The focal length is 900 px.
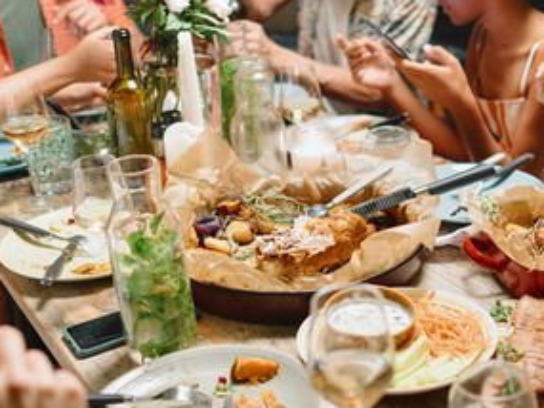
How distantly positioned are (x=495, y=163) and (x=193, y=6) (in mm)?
783

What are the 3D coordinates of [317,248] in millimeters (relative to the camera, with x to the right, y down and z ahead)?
(84, 79, 1603)

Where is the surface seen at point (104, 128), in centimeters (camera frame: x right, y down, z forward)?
(-43, -20, 244)

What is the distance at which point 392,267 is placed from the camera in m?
1.62

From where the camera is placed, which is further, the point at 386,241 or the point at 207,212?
the point at 207,212

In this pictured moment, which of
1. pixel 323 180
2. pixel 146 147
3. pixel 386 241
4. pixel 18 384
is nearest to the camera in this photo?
pixel 18 384

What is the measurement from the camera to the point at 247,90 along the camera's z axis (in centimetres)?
210

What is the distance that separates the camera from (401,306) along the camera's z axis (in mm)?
1457

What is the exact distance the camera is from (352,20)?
11.5 feet

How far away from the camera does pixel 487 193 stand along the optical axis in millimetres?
1843

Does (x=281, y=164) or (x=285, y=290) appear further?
(x=281, y=164)

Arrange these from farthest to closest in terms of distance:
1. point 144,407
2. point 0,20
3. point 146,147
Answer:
1. point 0,20
2. point 146,147
3. point 144,407

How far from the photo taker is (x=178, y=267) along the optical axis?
4.91 feet

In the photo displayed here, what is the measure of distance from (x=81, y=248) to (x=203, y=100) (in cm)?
47

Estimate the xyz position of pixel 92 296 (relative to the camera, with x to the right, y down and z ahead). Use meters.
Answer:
(-0.33, 0.17, 1.76)

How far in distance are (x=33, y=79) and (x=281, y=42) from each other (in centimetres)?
219

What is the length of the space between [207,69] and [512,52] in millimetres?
1092

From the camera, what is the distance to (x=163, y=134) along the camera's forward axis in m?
2.19

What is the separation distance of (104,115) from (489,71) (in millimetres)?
1220

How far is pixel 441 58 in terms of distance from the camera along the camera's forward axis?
246 cm

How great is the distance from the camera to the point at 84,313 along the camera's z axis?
66.9 inches

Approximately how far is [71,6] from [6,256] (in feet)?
4.34

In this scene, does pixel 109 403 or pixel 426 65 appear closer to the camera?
pixel 109 403
